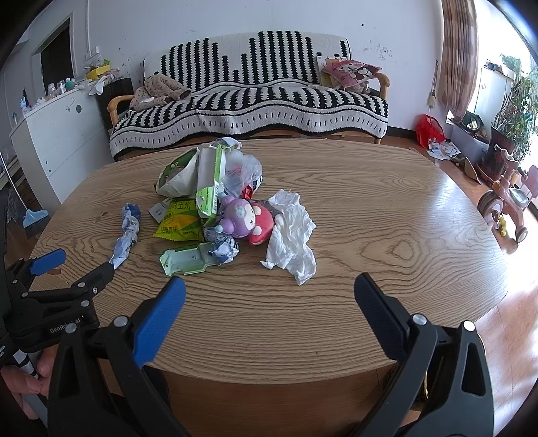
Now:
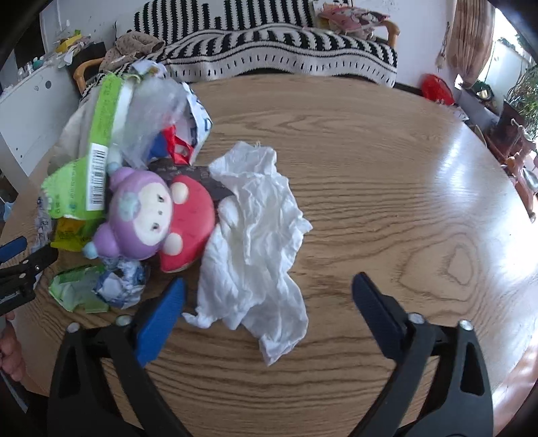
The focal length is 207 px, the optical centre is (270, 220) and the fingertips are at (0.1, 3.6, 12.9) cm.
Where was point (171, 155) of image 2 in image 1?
[243, 193]
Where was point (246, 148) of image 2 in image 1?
[284, 193]
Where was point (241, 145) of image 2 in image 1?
[281, 191]
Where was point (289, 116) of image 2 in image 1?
[302, 174]
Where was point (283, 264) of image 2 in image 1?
[304, 239]
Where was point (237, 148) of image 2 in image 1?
[279, 192]
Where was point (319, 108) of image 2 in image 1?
[322, 167]
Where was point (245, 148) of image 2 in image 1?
[283, 192]
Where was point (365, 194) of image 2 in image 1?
[345, 216]
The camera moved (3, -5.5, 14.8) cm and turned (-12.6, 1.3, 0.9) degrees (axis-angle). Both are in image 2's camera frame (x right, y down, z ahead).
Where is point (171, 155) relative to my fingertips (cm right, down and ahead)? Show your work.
Match in image 1: (243, 193)
Lens distortion: too large to triangulate
Estimated depth: about 14.7 cm
Right of the camera: about -8.0 cm
Down from the camera: about -5.2 cm
Offset = (right, down, depth) - fingertips = (-8.0, -5.2, 14.7) - (0.1, 3.6, 12.9) = (-8.1, -8.8, 1.8) cm
Would closing now pinch that exact spot? no
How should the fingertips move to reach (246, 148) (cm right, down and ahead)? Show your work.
Match in image 1: (284, 193)
Lens distortion: too large to triangulate
Estimated depth: about 13.6 cm
Right of the camera: about -1.7 cm
Down from the camera: about -5.0 cm
Offset = (right, down, depth) - fingertips = (-1.7, -5.0, 13.6) - (0.1, 3.6, 12.9) = (-1.8, -8.6, 0.7) cm
Would closing now pinch that exact spot? no
